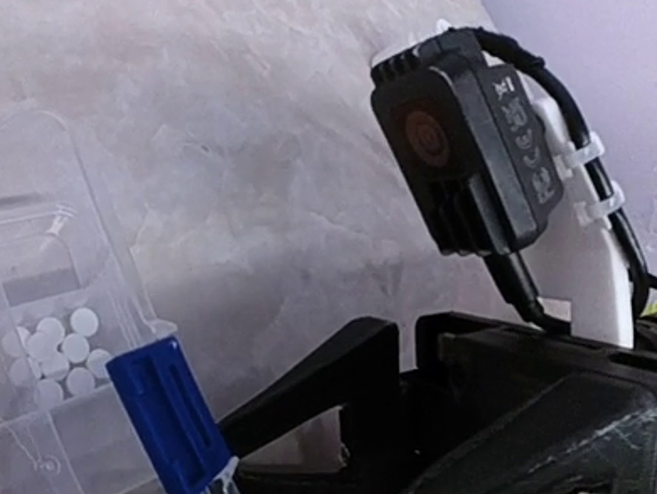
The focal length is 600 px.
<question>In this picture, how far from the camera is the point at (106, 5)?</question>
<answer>Around 8.5 inches.</answer>
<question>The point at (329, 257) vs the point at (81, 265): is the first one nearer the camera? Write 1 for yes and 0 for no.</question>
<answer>0</answer>
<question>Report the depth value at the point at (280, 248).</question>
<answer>That's 8.9 inches.</answer>
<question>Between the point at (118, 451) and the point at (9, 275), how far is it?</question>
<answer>2.3 inches</answer>
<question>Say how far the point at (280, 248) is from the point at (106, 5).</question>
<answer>I'd say 4.8 inches.</answer>
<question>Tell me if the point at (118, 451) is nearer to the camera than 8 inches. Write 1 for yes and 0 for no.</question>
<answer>1</answer>
